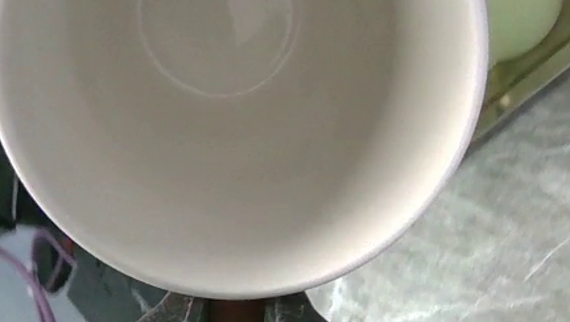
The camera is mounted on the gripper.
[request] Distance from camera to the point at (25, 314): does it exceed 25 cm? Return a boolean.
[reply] True
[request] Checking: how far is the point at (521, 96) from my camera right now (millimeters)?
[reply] ~323 mm
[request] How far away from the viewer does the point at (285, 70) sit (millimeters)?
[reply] ~153 mm
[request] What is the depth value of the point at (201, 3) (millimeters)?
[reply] ~147 mm
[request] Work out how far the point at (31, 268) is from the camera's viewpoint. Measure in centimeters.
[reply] ~64.0 cm
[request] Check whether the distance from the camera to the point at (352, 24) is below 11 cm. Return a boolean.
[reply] False
